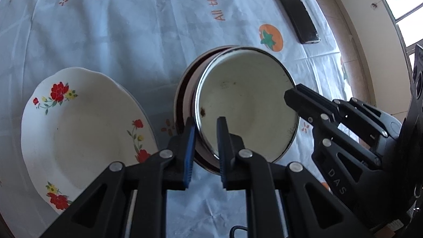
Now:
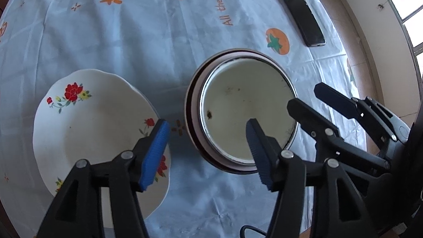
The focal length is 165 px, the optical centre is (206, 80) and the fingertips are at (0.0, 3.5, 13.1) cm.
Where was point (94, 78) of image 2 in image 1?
[80, 77]
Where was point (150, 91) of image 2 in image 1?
[138, 90]
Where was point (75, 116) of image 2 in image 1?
[61, 117]
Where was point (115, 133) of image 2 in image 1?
[104, 135]
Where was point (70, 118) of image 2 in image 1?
[57, 119]
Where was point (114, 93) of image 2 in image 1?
[101, 92]
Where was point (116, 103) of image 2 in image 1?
[102, 103]
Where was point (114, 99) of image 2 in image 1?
[101, 99]
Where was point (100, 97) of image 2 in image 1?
[86, 96]
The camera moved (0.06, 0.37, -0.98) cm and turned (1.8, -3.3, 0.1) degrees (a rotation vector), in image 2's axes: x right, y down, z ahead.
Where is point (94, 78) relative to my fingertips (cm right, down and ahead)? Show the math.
In image 1: (80, 77)
Lens distortion: too large to triangulate
Depth by eye ≈ 15.0 cm
Right of the camera ≈ -12.2 cm
Down from the camera ≈ -0.2 cm
From the fingertips = (right, down, depth) − fingertips = (-12.2, -0.2, 15.0) − (0.0, 3.5, 13.1) = (-12.2, -3.7, 1.9) cm
Would closing now pinch that exact spot? no
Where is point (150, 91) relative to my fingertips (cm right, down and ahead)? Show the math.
In image 1: (138, 90)
Lens distortion: small
Without the rotation = (138, 90) rotated by (-1.8, 3.3, -0.1) degrees = (149, 95)
Parallax in y = 95 − 91 = 4 px, too small to triangulate
Depth by eye ≈ 19.8 cm
Right of the camera ≈ -7.0 cm
Down from the camera ≈ 1.4 cm
From the fingertips = (right, down, depth) − fingertips = (-7.0, 1.4, 19.8) − (0.0, 3.5, 13.1) = (-7.0, -2.1, 6.7) cm
Would closing now pinch that exact spot? no
